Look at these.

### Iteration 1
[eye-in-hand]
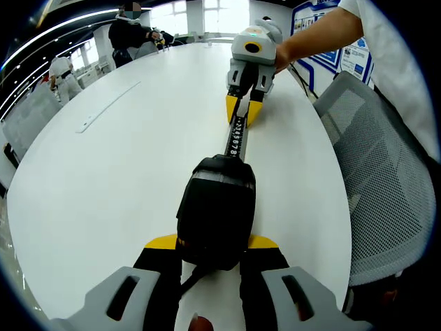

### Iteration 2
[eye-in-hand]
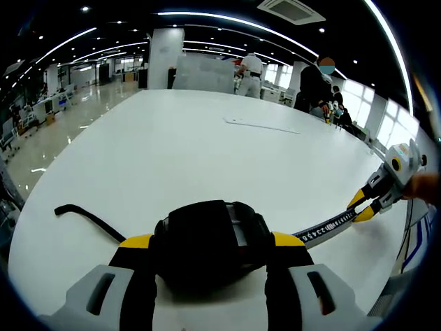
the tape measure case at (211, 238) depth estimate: 7.1 cm
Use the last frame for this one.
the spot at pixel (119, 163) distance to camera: 21.8 cm
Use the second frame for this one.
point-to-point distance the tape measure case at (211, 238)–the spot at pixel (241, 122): 45.3 cm
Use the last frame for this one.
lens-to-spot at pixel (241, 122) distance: 47.9 cm
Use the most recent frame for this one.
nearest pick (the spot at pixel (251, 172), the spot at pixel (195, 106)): The spot at pixel (251, 172)
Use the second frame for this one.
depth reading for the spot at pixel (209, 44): 460.7 cm
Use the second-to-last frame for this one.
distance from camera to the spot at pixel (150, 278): 5.0 cm
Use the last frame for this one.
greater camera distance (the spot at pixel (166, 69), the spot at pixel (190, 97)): The spot at pixel (166, 69)
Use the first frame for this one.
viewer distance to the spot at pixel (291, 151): 21.8 cm
